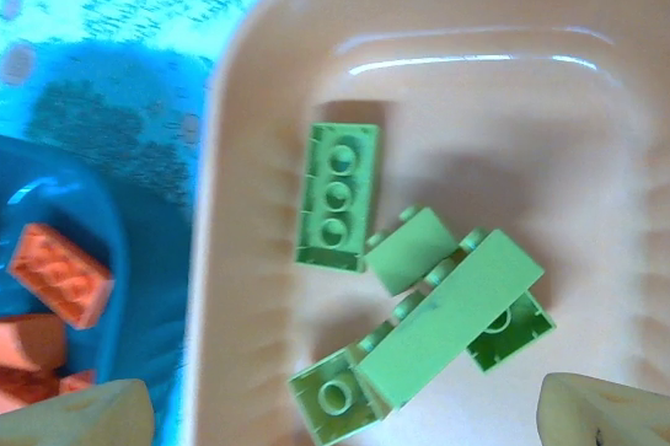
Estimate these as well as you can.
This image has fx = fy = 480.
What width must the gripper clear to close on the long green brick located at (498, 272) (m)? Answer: Looks like 0.02m.
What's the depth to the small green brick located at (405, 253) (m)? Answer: That's 0.18m.
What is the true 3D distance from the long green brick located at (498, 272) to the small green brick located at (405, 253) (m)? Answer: Roughly 0.04m in a straight line.
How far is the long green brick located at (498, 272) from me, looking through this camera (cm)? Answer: Around 14cm.
